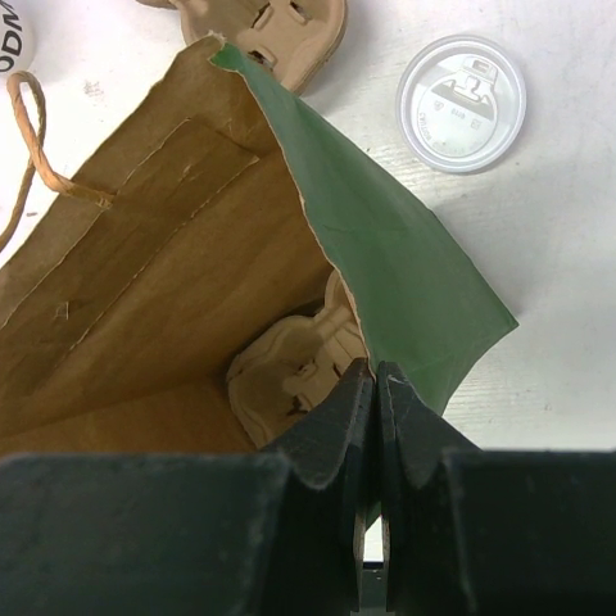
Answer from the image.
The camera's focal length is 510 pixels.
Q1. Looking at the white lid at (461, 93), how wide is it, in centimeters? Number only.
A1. 9.3

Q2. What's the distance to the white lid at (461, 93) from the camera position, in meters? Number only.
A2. 0.371

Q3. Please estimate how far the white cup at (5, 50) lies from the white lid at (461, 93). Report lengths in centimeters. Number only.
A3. 37.6

